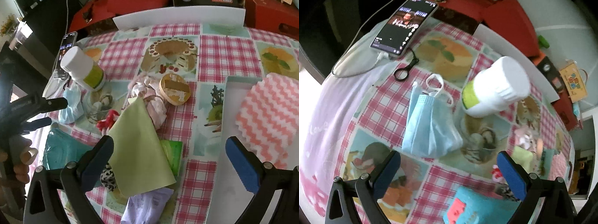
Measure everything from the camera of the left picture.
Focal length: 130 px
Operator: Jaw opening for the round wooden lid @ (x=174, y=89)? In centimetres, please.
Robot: 5.0 centimetres
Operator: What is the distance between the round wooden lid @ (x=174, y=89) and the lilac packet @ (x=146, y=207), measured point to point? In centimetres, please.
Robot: 16.9 centimetres
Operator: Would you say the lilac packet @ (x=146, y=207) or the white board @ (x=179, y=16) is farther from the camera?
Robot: the white board
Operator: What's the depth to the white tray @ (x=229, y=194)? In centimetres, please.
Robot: 12.9 centimetres
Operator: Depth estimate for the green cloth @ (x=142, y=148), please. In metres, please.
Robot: 0.157 metres
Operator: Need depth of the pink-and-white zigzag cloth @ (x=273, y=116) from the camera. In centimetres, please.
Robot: 14.2 centimetres
